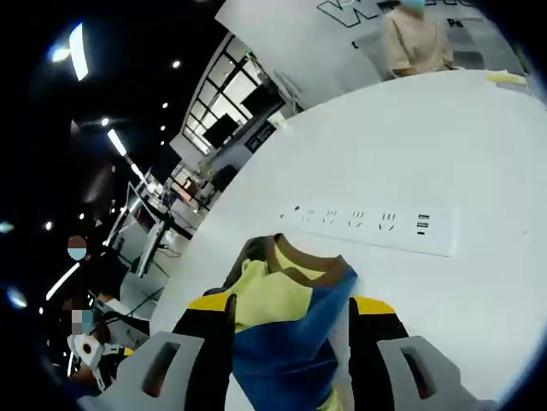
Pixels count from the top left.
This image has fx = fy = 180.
In three-dimensional space, how far apart are the point at (319,79) and the point at (202,283)? (in metres) 2.429 m
What depth would a depth sensor at the camera report for the point at (180,222)? (in metres) 3.294 m
Compared with the point at (319,79), is the point at (177,273) closer to the camera? Answer yes or no. Yes
